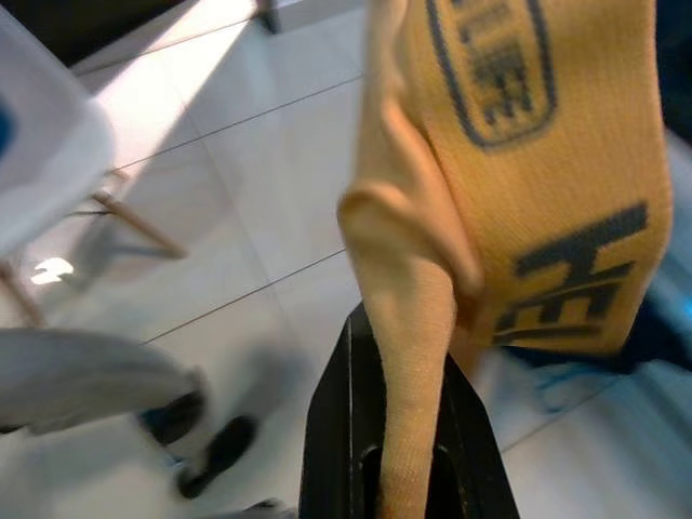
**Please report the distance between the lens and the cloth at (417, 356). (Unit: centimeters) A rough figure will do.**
Roughly 7 centimeters.

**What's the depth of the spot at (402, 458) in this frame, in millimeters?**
Roughly 63 millimeters.

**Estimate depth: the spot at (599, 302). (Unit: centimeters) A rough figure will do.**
Roughly 10 centimeters.

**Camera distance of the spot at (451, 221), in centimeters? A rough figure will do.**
Roughly 7 centimeters.

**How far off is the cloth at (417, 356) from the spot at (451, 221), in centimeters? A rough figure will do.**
Roughly 2 centimeters.

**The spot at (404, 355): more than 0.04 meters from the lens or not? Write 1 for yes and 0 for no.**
1

